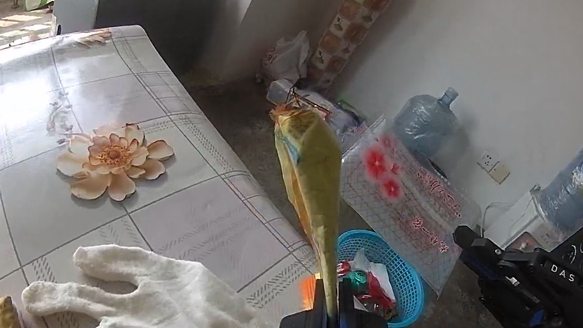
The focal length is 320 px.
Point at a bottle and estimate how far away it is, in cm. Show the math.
Pixel: (424, 123)
Edge pixels: (408, 100), (450, 135)
Apparent size = sqrt((450 - 408)^2 + (135 - 100)^2) = 55 px
Actual size: about 24.5 cm
Depth = focal length * actual size / apparent size = 320 * 24.5 / 55 = 142.5 cm
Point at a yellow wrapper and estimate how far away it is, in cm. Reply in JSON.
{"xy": [307, 146], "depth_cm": 8.5}
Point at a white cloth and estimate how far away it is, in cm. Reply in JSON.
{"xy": [181, 315], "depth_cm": 18.3}
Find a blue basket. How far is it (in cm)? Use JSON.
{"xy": [406, 284], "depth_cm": 77.6}
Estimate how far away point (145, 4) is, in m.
0.734
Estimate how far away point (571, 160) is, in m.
1.297
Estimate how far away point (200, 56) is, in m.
1.247
